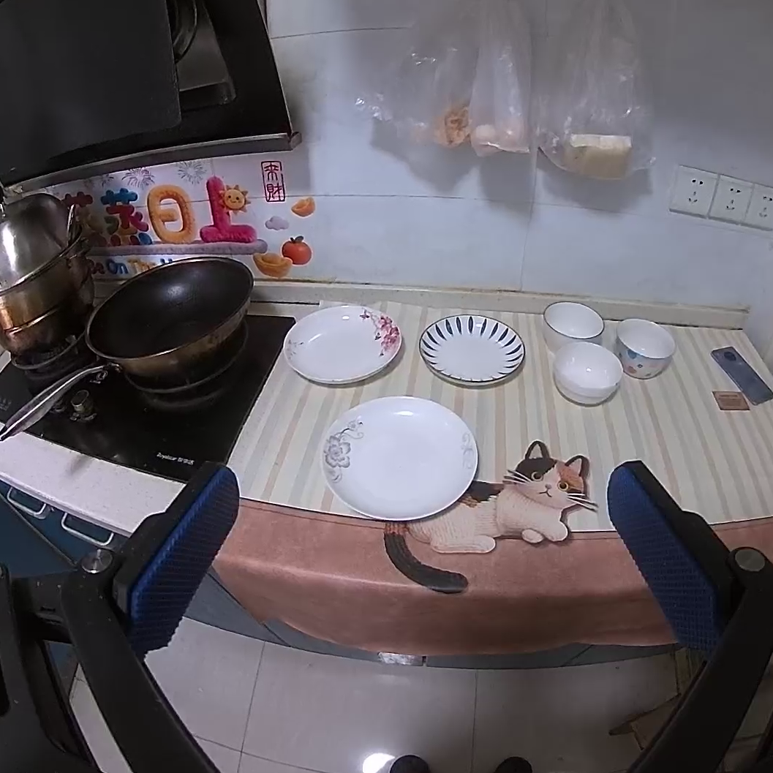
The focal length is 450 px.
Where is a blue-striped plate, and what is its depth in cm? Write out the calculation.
Position in the image: (465, 349)
Opposite edges: (419, 349), (523, 349)
Span in the image = 523 - 419 = 104 px
Actual span ≈ 17.7 cm
Depth = focal length × actual span / span in the image = 450 × 17.7 / 104 = 76.6 cm
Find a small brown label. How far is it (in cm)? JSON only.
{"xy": [730, 398], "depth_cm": 65.8}
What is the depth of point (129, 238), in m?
0.82
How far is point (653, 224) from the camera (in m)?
0.72
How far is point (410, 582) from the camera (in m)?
0.45
